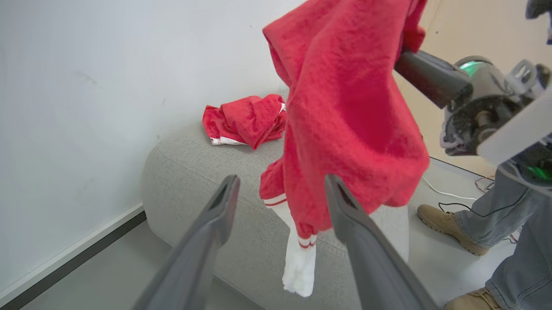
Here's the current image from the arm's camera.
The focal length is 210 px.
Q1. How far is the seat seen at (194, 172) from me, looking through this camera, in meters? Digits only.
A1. 0.400

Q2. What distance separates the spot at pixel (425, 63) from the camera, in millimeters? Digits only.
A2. 156

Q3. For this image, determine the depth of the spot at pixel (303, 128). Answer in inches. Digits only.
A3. 4.8

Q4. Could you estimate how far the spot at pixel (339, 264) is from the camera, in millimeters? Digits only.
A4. 321

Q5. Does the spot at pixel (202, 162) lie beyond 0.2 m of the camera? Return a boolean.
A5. True

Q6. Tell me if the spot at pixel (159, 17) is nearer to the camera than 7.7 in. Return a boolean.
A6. False

